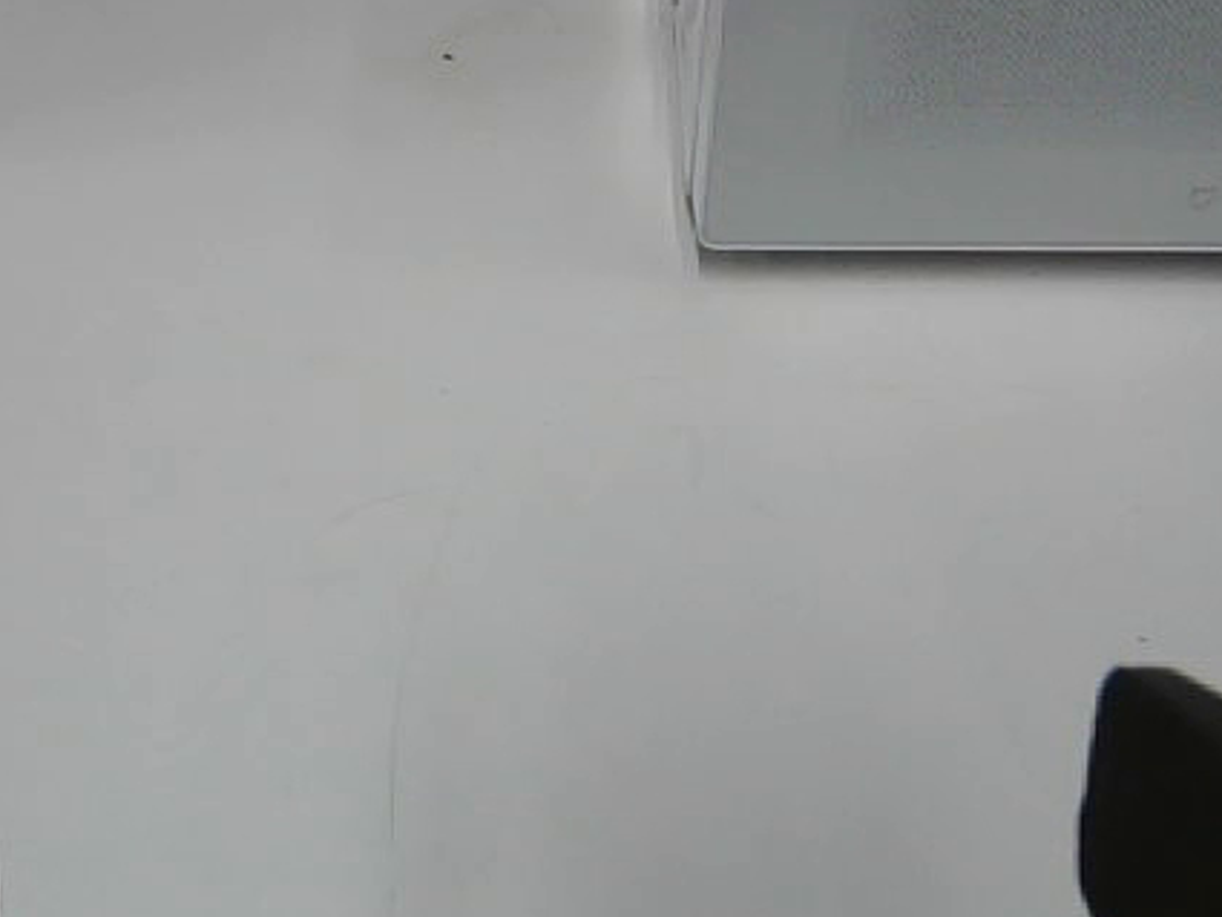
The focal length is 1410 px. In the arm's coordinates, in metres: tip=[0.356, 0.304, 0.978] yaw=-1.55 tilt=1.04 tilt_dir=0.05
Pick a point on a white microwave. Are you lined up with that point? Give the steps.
White microwave: at (941, 50)
Going straight down, the gripper lands: below the picture
Error right in the picture ~ 0.127 m
Error up in the picture ~ 0.344 m
Picture right, in the arm's axes = (cos(yaw), sin(yaw)) = (cos(-1.55), sin(-1.55)) = (0.021, -1.000)
Picture up, in the arm's axes = (-sin(yaw), cos(yaw)) = (1.000, 0.021)
Move = error right * picture right + error up * picture up = 0.127 * (0.021, -1.000) + 0.344 * (1.000, 0.021) = (0.347, -0.120) m
Target = tip + move = (0.356, 0.304) + (0.347, -0.120) = (0.703, 0.184) m
Distance to move = sqrt(0.347**2 + (-0.120)**2) = 0.367 m
Lined up (within 0.02 m)? 0.367 >= 0.02, so no
